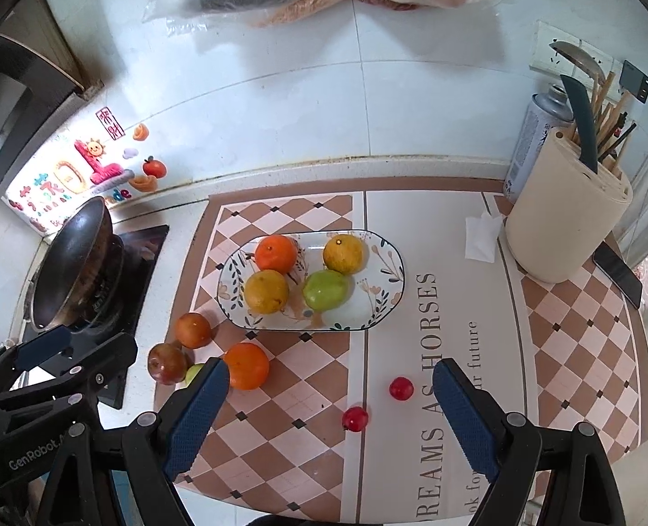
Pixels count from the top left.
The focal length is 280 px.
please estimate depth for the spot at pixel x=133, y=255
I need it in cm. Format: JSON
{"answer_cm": 54.2}
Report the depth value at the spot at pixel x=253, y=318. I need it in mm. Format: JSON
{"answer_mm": 400}
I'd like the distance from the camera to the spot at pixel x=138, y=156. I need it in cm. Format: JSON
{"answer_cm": 47.6}
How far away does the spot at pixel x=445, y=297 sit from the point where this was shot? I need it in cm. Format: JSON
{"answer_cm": 37.9}
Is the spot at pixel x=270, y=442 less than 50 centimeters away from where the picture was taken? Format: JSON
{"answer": true}
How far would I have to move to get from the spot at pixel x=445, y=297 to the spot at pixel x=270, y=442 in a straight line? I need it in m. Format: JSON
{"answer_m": 0.319}
